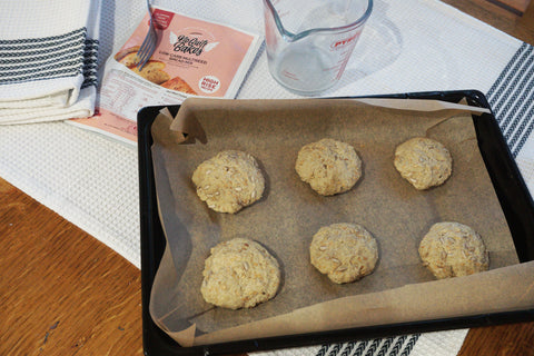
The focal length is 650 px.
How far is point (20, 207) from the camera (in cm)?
68.9
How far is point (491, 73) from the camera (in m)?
0.804
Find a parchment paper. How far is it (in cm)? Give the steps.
Location: (314, 213)
Edge pixels: (160, 213), (504, 223)
Span in pixels = √((504 - 160)² + (223 - 213)²) = 344 px
True span ≈ 35.4 cm
Depth = focal length · true span / span in pixels = 650 · 35.4 / 344 = 66.9 cm
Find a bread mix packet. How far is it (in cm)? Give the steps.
Location: (171, 70)
Edge pixels: (71, 121), (256, 35)
Span in pixels = √((256 - 71)² + (121 - 35)²) = 204 px
True span ≈ 24.8 cm
Depth = focal length · true span / span in pixels = 650 · 24.8 / 204 = 79.0 cm
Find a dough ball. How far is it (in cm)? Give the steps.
Location: (239, 275)
Edge pixels: (203, 282), (279, 268)
Span in pixels = √((279 - 203)² + (282 - 268)²) = 77 px
True span ≈ 7.4 cm
Depth = focal length · true span / span in pixels = 650 · 7.4 / 77 = 62.5 cm
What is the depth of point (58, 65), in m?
0.731
